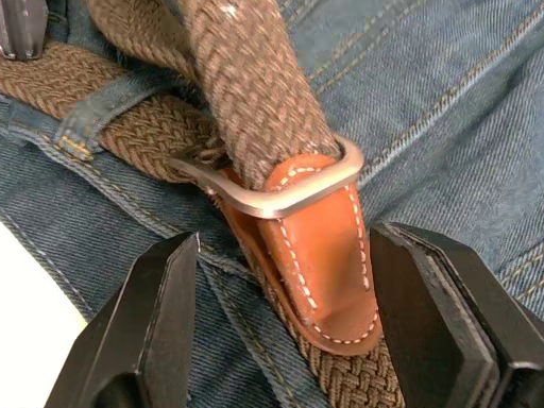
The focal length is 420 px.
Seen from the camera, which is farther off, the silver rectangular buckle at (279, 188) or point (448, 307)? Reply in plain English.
It's the silver rectangular buckle at (279, 188).
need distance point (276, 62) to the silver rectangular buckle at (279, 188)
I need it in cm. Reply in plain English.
It comes to 3.1 centimeters.
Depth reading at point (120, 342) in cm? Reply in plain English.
Estimated at 6.2 centimeters.
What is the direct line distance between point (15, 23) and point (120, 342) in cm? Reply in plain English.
I get 12.8 centimeters.
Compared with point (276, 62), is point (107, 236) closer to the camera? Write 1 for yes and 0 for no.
0
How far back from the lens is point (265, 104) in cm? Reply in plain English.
Around 9.6 centimeters.
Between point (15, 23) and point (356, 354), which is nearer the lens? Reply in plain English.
Point (356, 354) is closer to the camera.
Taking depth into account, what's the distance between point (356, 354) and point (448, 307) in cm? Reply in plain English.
About 4.2 centimeters, straight-line.
